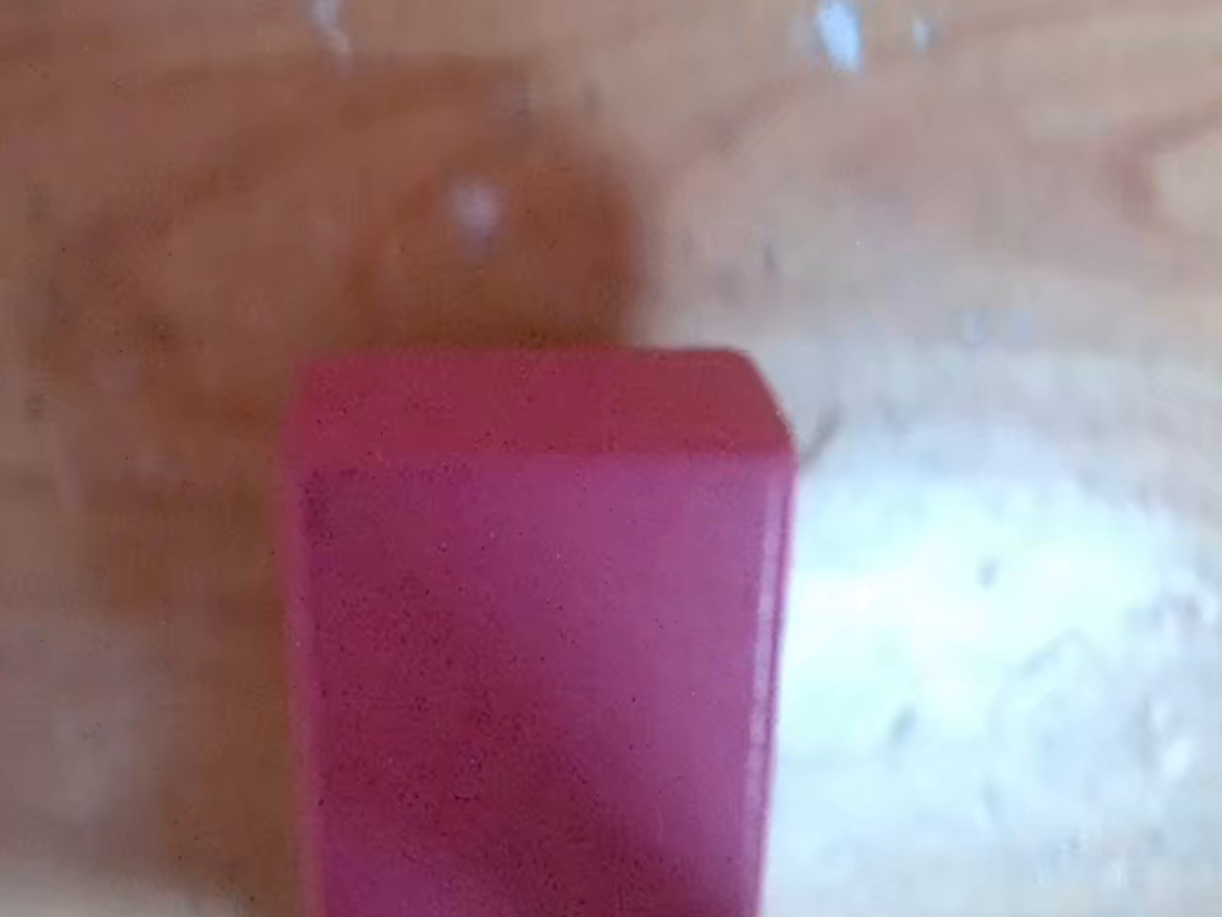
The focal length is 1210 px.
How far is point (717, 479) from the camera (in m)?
0.068
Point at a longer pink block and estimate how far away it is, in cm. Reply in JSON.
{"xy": [531, 504], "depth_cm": 6.8}
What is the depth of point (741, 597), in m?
0.071
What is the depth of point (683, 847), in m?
0.076
